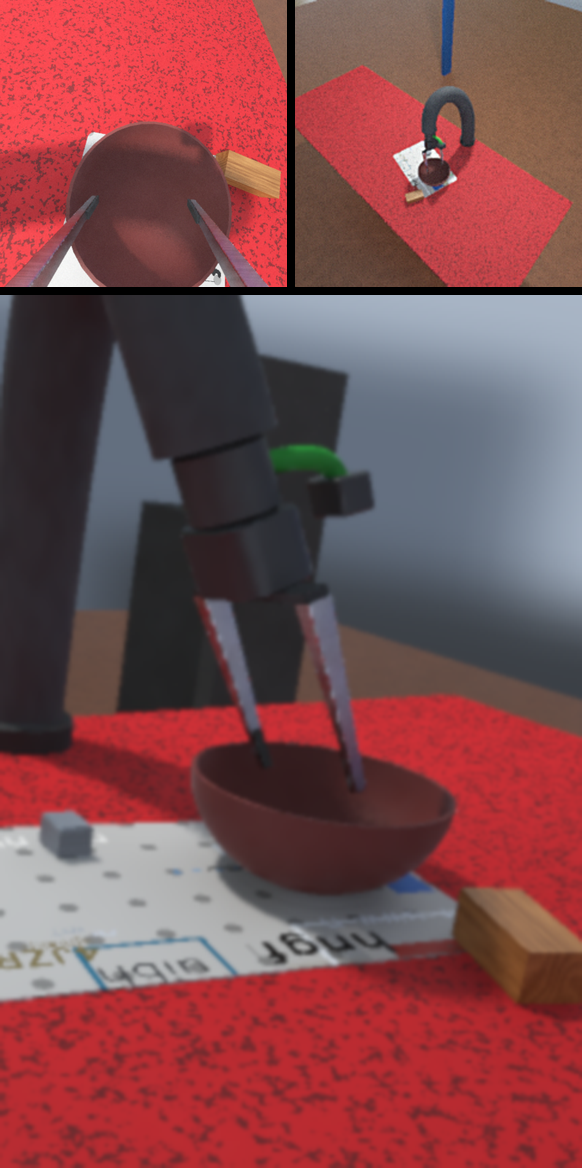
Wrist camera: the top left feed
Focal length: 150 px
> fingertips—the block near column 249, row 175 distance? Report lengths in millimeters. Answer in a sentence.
Measured from the fingertips, the block near column 249, row 175 is 155 mm away.
